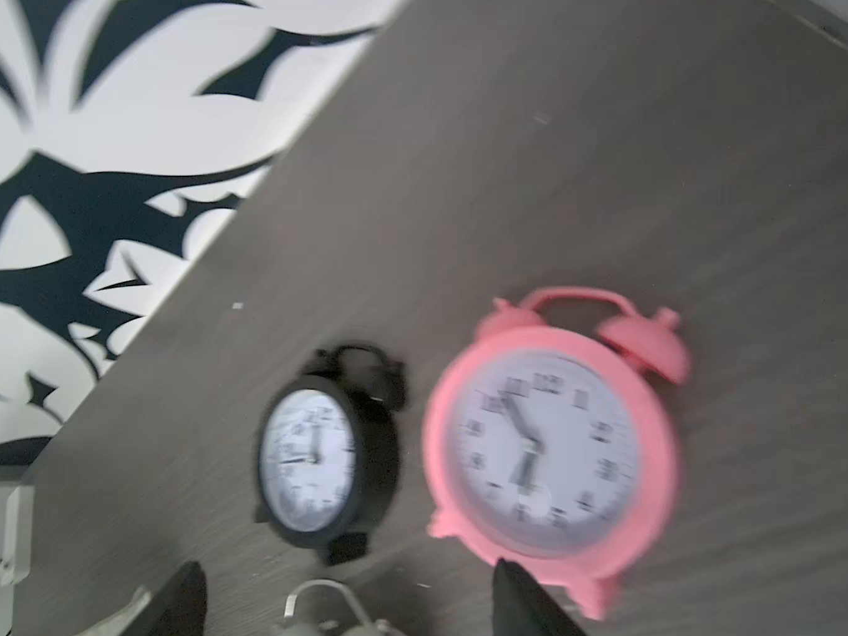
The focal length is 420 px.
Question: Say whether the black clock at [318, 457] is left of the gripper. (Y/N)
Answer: Y

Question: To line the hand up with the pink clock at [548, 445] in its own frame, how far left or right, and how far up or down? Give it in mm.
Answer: right 82 millimeters, then down 35 millimeters

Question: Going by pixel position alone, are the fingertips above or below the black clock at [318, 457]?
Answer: below

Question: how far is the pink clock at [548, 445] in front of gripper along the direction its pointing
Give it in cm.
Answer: 8.7 centimeters

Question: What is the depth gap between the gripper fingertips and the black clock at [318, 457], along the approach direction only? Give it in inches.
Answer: 5.9 inches

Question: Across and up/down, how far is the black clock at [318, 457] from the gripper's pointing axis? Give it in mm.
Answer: left 30 millimeters, then down 96 millimeters

